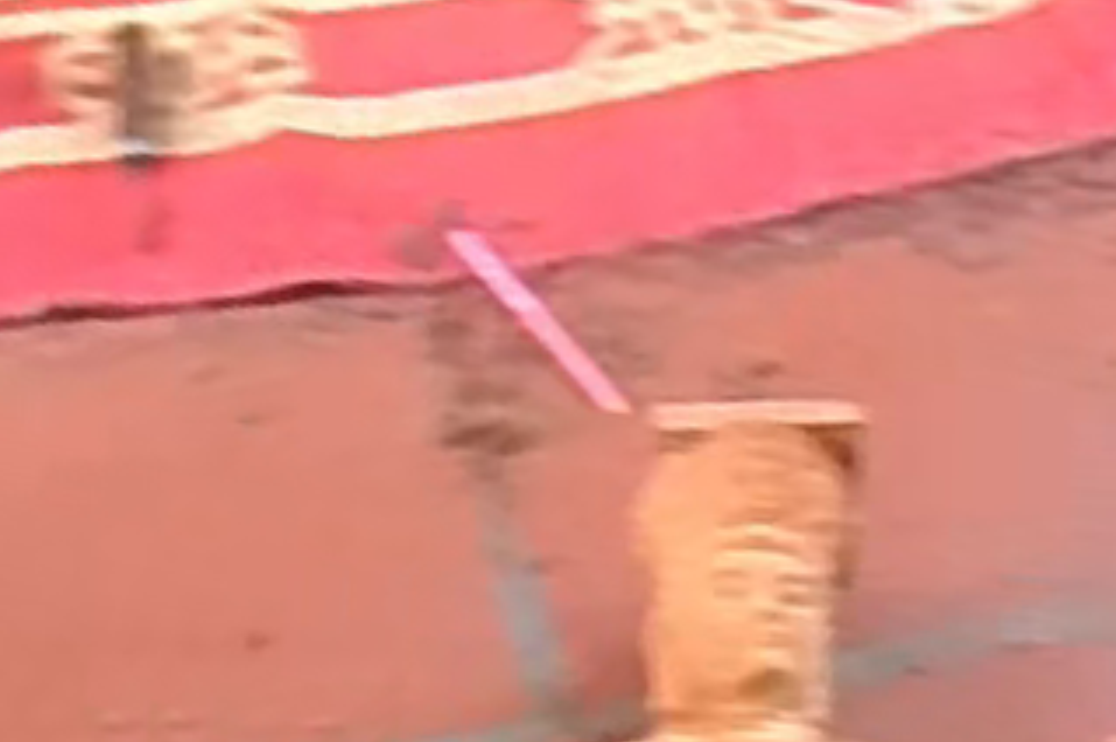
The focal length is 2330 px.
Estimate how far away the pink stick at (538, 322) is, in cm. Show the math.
Endpoints: (451, 227), (626, 417)
Real size ~ 12.7 cm
Apparent size = sqrt((626 - 451)**2 + (417 - 227)**2) = 258 px
Depth = focal length * real size / apparent size = 2330 * 12.7 / 258 = 114.7 cm
